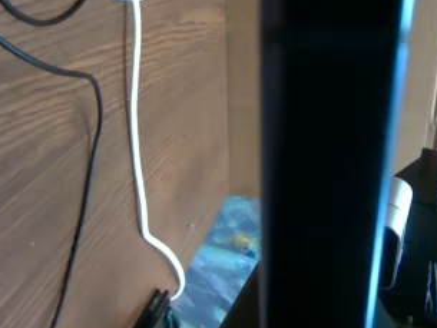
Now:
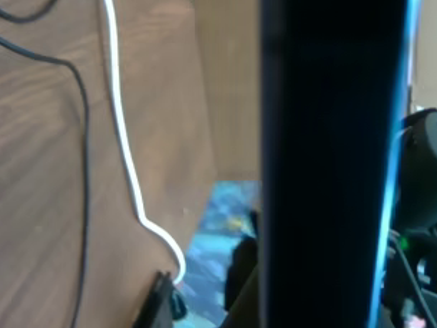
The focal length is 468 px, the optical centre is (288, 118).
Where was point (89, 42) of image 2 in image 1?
[112, 48]
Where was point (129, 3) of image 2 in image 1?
[159, 9]
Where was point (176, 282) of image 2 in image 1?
[174, 299]
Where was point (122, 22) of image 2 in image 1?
[149, 28]
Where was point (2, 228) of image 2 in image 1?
out of view
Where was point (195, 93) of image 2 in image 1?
[217, 104]
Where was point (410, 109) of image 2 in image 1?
out of view
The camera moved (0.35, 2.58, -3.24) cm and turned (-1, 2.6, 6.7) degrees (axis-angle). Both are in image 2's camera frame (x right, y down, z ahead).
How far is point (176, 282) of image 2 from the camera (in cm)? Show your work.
Same point in image 1: (174, 299)
Lens distortion: small
Without the rotation = (174, 299) rotated by (1, -2.6, -6.7) degrees = (174, 305)
Parallax in y = 305 - 282 = 23 px
Pixels from centre = 305 - 118 = 187 px
Depth = (focal length * move down - pixels from centre * move ahead) / parallax = (468 * 2.58 - 187 * (-3.24)) / 23 = (1207.44 - (-605.88)) / 23 = 1813.32 / 23 = 78.8 cm
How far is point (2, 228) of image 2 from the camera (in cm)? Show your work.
Same point in image 1: out of view, so can't triangulate
Depth ≈ 37.1 cm
